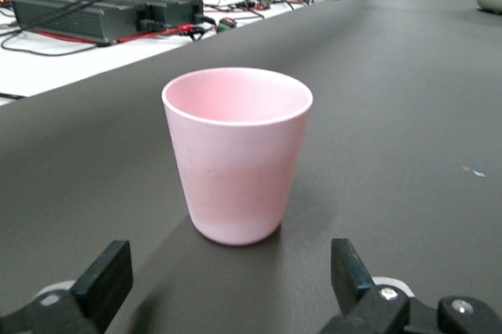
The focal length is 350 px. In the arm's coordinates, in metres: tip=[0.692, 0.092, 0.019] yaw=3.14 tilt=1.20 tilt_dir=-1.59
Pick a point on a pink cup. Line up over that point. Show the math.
Pink cup: pixel (237, 152)
Spot straight below the gripper: (233, 282)
Offset right in the image ≈ 0.002 m
Offset up in the image ≈ 0.011 m
Image right, in the arm's axes = (cos(yaw), sin(yaw)) = (cos(3.14), sin(3.14)) = (-1.000, 0.002)
Image up, in the arm's axes = (-sin(yaw), cos(yaw)) = (-0.002, -1.000)
Move = offset right × image right + offset up × image up = 0.002 × (-1.000, 0.002) + 0.011 × (-0.002, -1.000) = (-0.002, -0.011) m
Goal = tip + move = (0.692, 0.092) + (-0.002, -0.011) = (0.690, 0.081) m
Distance to move = √((-0.002)² + (-0.011)²) = 0.011 m
Lined up before moving (within 0.02 m)? 0.011 < 0.02, so yes
